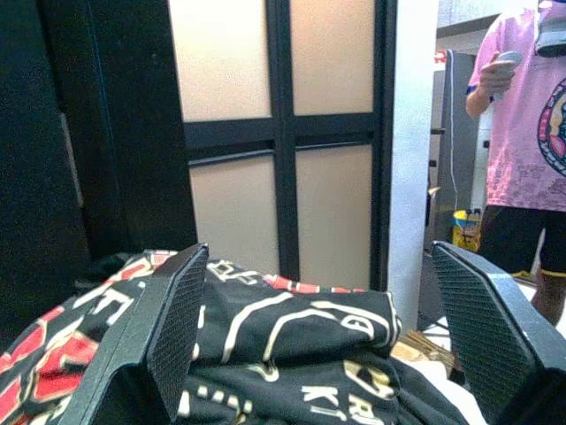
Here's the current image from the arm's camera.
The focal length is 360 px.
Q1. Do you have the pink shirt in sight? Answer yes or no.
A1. Yes

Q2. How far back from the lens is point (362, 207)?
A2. 102.0 cm from the camera.

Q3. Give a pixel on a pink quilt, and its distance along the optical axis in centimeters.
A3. I can't find the pink quilt in this picture.

